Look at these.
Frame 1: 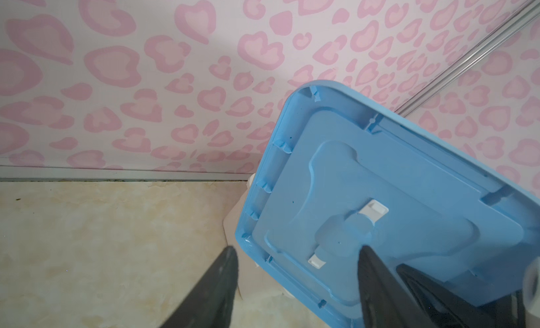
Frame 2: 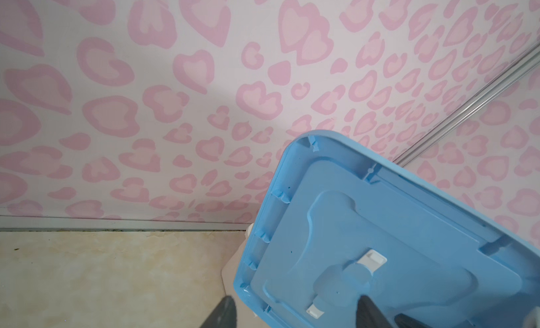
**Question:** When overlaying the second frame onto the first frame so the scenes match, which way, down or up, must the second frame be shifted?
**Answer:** Up

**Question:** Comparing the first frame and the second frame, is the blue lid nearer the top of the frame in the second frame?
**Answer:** No

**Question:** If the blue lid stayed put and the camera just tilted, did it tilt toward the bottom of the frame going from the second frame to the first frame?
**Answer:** Yes

